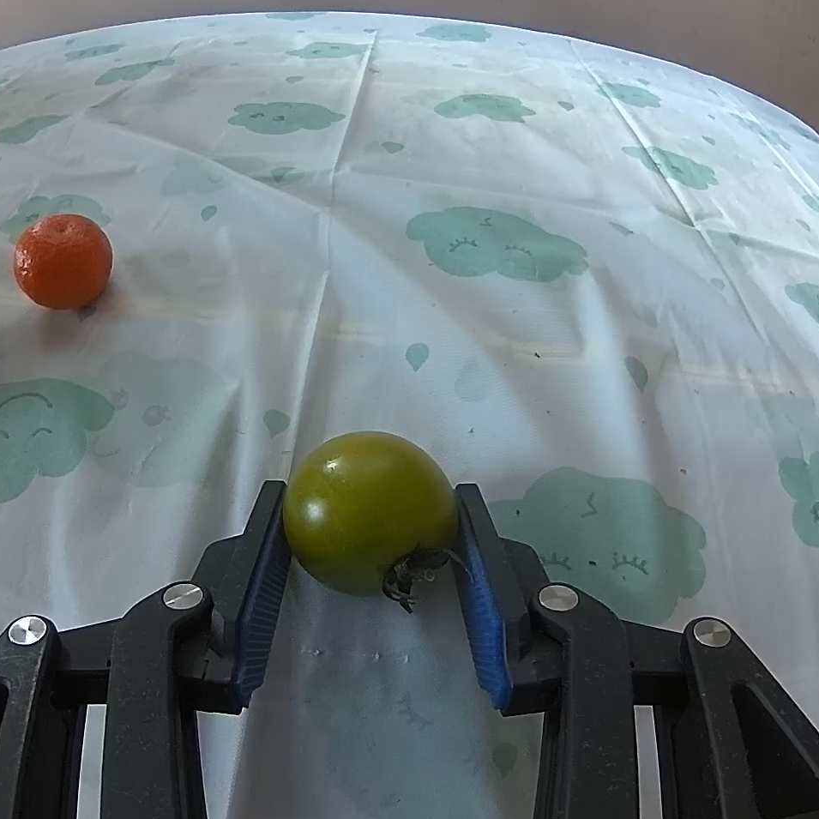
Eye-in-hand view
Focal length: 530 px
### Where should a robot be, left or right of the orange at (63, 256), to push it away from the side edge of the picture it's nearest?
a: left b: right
a

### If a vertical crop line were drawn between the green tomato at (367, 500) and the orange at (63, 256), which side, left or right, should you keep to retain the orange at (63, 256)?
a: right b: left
b

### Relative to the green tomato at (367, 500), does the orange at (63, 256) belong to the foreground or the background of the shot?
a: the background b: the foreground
a

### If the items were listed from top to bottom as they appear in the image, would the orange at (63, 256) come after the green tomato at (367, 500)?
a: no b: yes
a

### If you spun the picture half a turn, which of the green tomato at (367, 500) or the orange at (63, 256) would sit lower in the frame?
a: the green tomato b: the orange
b

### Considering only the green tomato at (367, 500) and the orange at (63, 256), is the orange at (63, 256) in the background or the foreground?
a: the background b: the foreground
a

